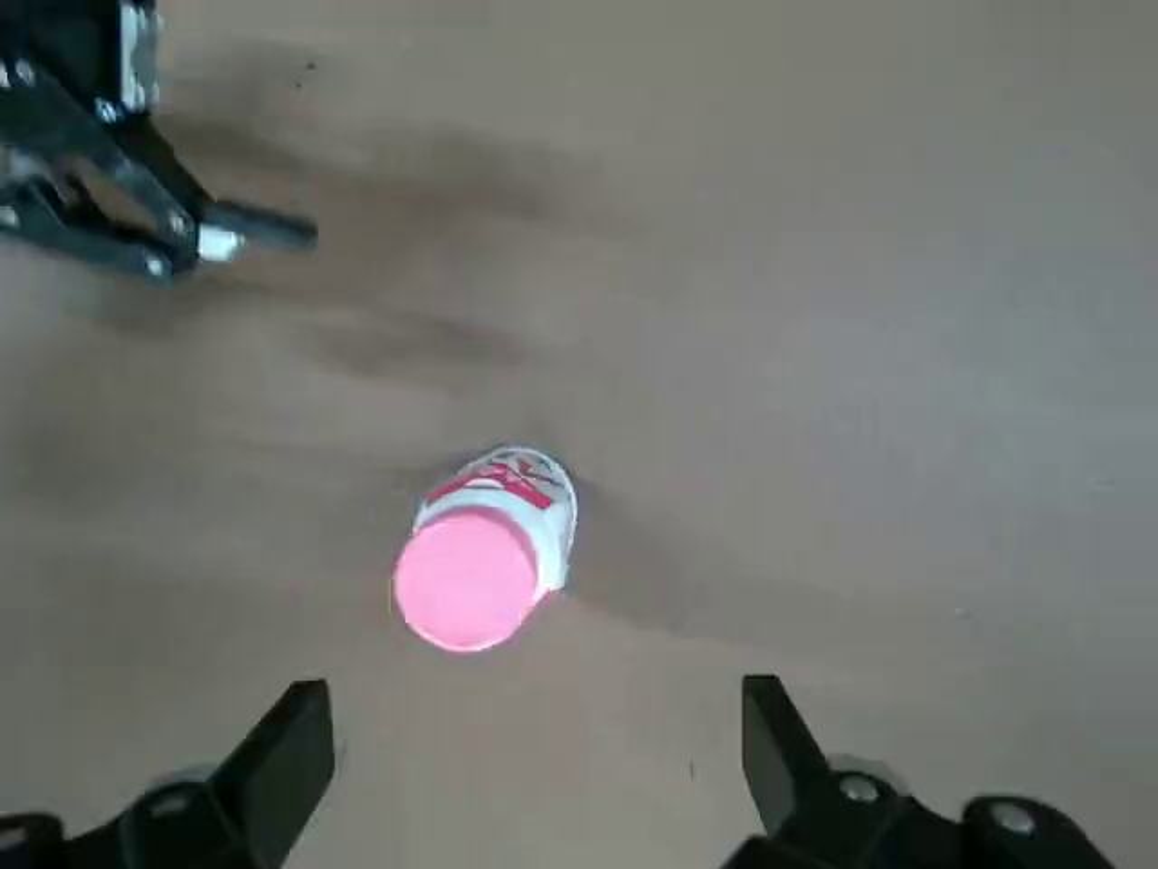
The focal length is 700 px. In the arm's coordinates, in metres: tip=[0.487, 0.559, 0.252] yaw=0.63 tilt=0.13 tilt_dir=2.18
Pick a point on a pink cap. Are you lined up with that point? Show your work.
Pink cap: at (467, 576)
Going straight down, the gripper lands at: (567, 540)
Offset right in the image ≈ -0.022 m
Offset up in the image ≈ 0.017 m (measured in the arm's xy plane; from this camera angle, the point appears below the landing spot)
Image right, in the arm's axes = (cos(yaw), sin(yaw)) = (cos(0.63), sin(0.63)) = (0.808, 0.589)
Image up, in the arm's axes = (-sin(yaw), cos(yaw)) = (-0.589, 0.808)
Move = offset right × image right + offset up × image up = -0.022 × (0.808, 0.589) + 0.017 × (-0.589, 0.808) = (-0.028, 0.001) m
Target = tip + move = (0.487, 0.559) + (-0.028, 0.001) = (0.459, 0.560) m
Distance to move = √((-0.028)² + 0.001²) = 0.028 m
Lined up (within 0.02 m)? 0.028 ≥ 0.02, so no
